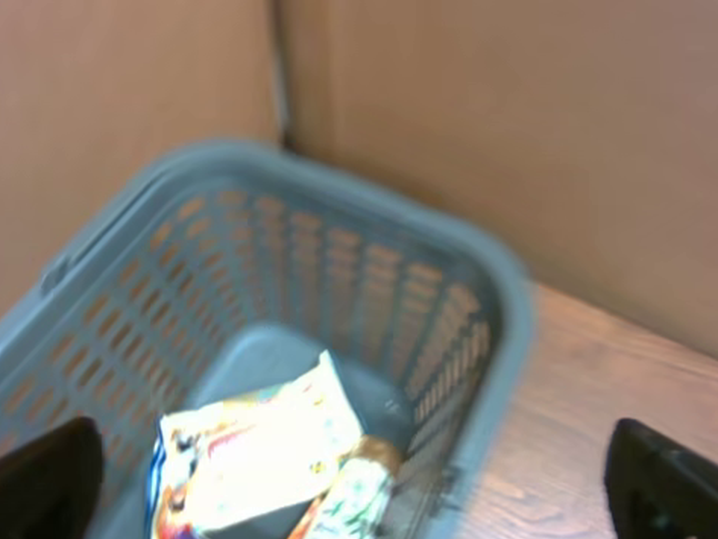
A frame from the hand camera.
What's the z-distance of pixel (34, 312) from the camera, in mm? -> 307 millimeters
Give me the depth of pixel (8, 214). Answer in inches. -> 15.7 inches
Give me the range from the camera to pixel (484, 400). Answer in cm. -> 28.2 centimeters
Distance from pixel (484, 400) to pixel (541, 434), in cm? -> 31.9 centimeters
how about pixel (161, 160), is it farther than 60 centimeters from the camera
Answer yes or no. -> no
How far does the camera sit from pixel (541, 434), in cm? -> 55.1 centimeters
